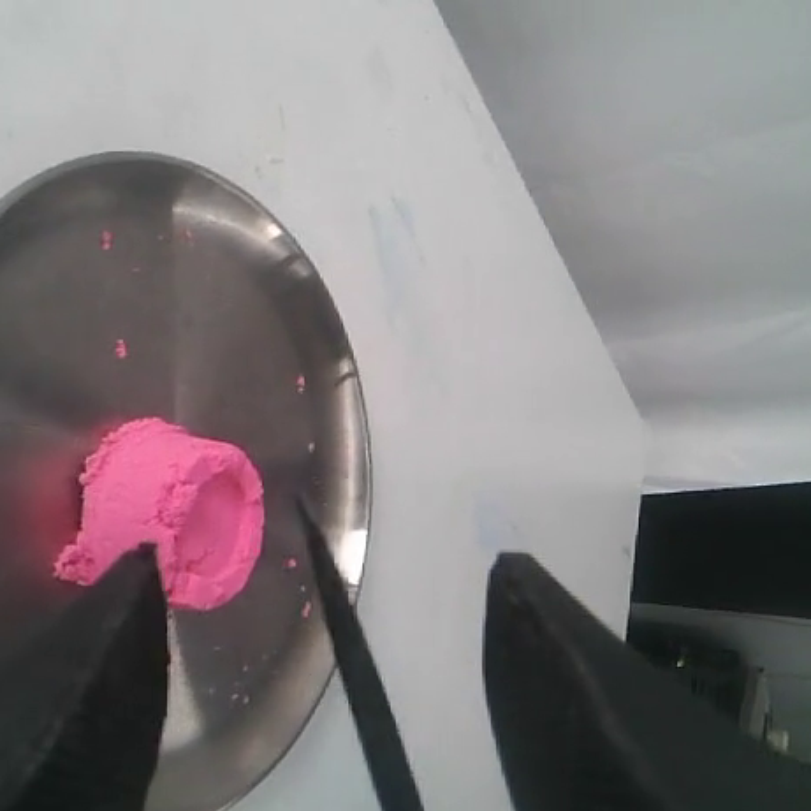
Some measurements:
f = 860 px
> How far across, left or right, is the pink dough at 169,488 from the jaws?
Probably 5 cm to the left.
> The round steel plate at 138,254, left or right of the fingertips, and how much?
Something like 8 cm to the left.
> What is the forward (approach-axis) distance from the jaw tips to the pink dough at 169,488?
17 cm more.
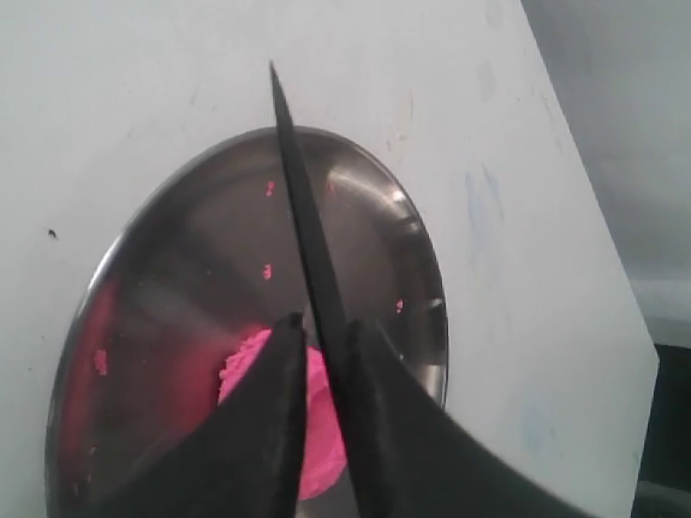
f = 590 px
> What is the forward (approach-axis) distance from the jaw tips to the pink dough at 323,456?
12 cm more.
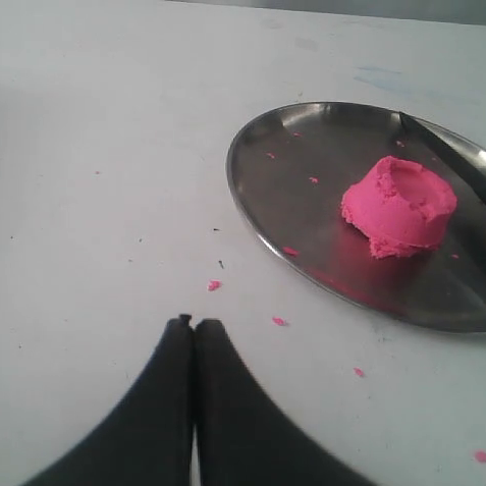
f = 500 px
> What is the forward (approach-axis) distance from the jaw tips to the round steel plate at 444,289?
19 cm more.
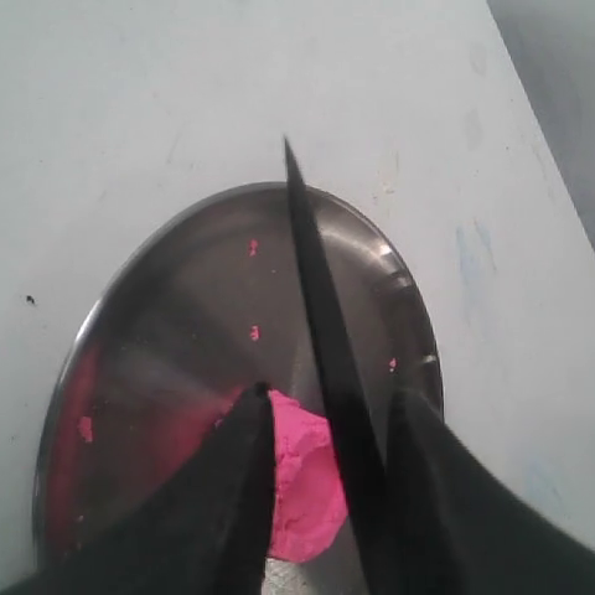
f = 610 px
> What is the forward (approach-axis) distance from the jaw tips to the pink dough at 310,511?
12 cm more.
